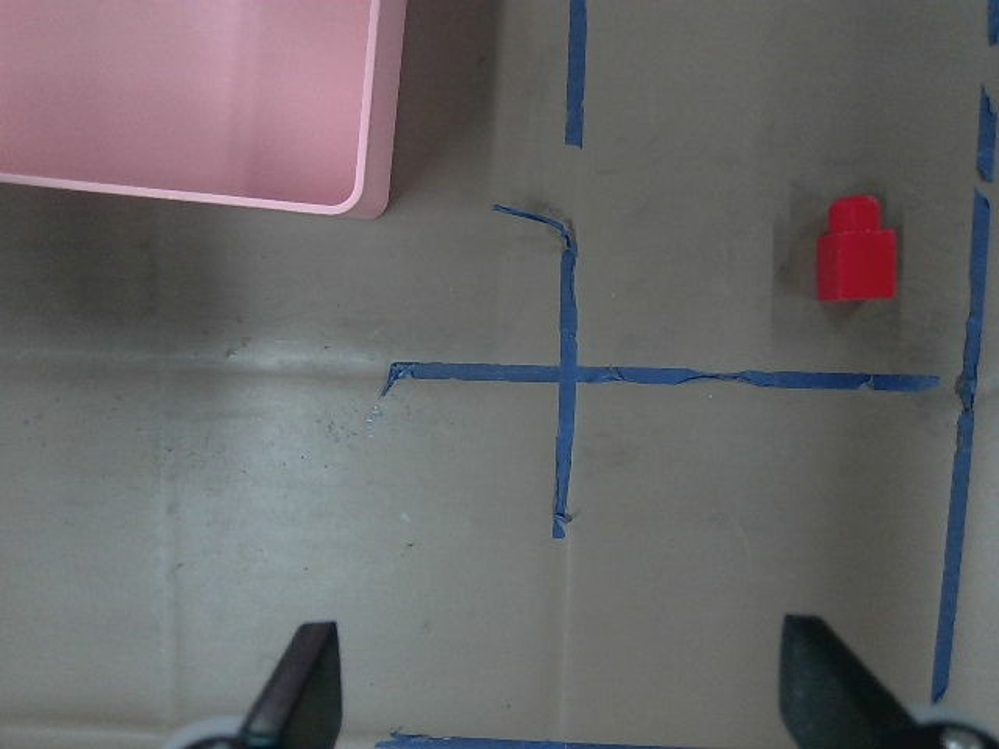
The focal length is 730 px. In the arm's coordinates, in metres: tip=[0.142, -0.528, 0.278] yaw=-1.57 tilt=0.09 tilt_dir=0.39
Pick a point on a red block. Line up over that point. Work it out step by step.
Red block: pixel (859, 256)
Going straight down, the gripper lands at: (540, 456)
Gap right in the image ≈ 0.175 m
Gap up in the image ≈ 0.113 m
Image right, in the arm's axes = (cos(yaw), sin(yaw)) = (cos(-1.57), sin(-1.57)) = (0.001, -1.000)
Image up, in the arm's axes = (-sin(yaw), cos(yaw)) = (1.000, 0.001)
Move = gap right × image right + gap up × image up = 0.175 × (0.001, -1.000) + 0.113 × (1.000, 0.001) = (0.113, -0.175) m
Target = tip + move = (0.142, -0.528) + (0.113, -0.175) = (0.255, -0.703) m
Length of the move = √(0.113² + (-0.175)²) = 0.208 m
Lined up to begin with (within 0.02 m)? 0.208 ≥ 0.02, so no
